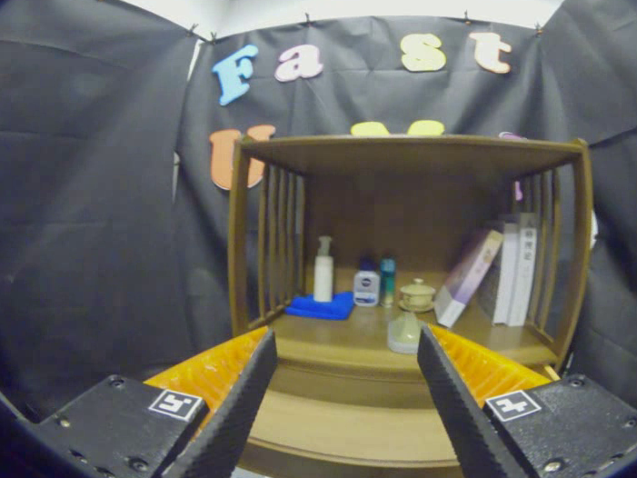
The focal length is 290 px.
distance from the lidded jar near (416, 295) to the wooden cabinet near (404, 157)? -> 35.3 centimetres
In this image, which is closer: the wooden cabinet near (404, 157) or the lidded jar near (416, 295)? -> the wooden cabinet
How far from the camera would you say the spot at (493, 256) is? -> 48.6 centimetres
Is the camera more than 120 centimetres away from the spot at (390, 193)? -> no
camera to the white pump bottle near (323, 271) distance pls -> 71.0 centimetres
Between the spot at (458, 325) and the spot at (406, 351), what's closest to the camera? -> the spot at (406, 351)
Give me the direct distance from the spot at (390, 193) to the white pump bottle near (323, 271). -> 27.2 centimetres
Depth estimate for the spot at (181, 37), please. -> 105.8 centimetres
